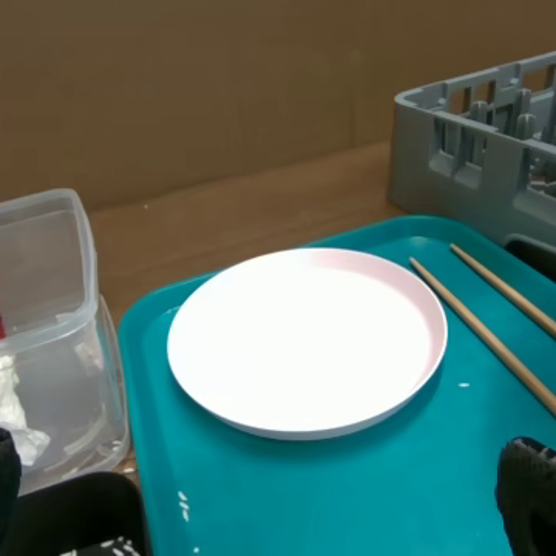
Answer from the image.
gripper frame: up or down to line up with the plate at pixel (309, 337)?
down
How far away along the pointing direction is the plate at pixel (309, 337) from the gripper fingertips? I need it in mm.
230 millimetres
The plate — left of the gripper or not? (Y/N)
N
